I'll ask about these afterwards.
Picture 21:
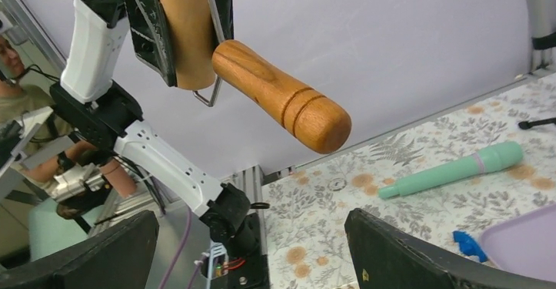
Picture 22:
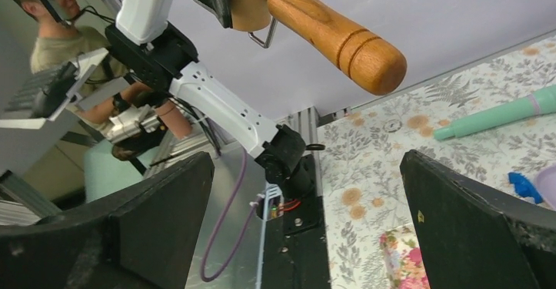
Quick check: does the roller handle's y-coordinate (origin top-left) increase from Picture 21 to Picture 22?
No
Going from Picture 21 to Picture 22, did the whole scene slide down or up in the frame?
Up
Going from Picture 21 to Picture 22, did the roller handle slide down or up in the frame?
Up
